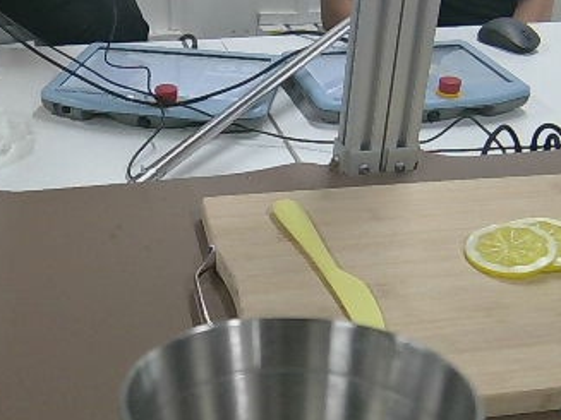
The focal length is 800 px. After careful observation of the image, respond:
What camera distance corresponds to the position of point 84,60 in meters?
1.108

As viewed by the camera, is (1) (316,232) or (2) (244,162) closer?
(1) (316,232)

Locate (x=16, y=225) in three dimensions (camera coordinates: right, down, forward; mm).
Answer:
(-198, 11, 585)

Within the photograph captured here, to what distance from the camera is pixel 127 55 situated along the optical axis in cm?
113.0

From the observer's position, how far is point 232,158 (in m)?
0.934

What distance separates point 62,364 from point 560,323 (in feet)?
0.972

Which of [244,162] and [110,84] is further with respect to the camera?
[110,84]

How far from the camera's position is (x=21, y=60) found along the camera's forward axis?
46.84 inches

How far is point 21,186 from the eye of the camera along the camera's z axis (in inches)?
33.55

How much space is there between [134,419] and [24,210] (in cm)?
52.5

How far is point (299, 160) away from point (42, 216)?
0.407 m

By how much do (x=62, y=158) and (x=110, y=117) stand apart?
11.5cm

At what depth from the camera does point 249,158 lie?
3.079ft

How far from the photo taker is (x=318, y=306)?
489mm

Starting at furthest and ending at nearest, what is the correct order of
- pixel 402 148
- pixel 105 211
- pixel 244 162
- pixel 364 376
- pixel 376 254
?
pixel 244 162
pixel 402 148
pixel 105 211
pixel 376 254
pixel 364 376

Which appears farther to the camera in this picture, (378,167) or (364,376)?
(378,167)

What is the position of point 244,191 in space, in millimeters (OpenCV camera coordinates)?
(-29, -15, 640)

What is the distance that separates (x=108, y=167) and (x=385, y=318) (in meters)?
0.502

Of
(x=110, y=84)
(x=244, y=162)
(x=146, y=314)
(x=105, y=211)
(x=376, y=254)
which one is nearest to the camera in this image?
(x=146, y=314)

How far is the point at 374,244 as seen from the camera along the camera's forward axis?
21.87 inches

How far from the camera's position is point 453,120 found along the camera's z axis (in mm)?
1053

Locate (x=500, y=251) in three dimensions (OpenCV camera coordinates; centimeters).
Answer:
(14.6, 2.8, 54.6)

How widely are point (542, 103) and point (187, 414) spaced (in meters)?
1.087
